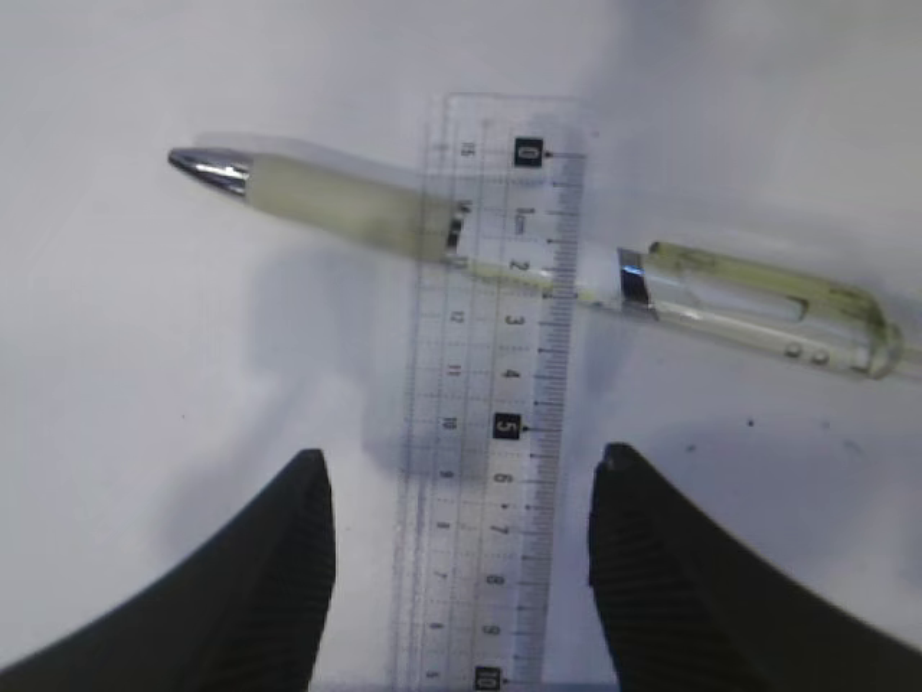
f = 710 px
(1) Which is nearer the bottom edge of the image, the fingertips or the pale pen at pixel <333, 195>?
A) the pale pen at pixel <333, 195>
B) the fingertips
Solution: B)
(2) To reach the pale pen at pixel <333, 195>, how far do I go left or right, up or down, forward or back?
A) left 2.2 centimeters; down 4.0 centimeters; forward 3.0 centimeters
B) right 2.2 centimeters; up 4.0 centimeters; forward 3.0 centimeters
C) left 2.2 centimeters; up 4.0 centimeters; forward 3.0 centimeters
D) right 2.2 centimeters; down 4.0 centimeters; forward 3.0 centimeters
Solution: C)
